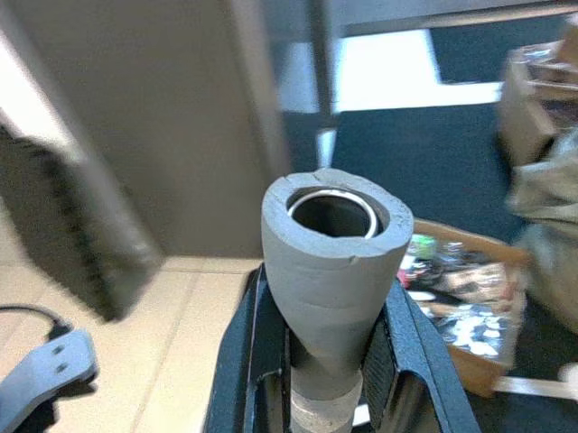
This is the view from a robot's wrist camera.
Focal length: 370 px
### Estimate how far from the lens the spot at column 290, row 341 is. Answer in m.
0.076 m.

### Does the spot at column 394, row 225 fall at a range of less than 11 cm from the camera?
Yep.

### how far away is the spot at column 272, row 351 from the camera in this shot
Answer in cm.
6.7 cm.

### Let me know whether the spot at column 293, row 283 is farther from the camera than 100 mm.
Nope.

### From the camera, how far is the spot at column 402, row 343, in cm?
7.0 cm.

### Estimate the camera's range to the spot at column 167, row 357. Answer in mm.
1051 mm.

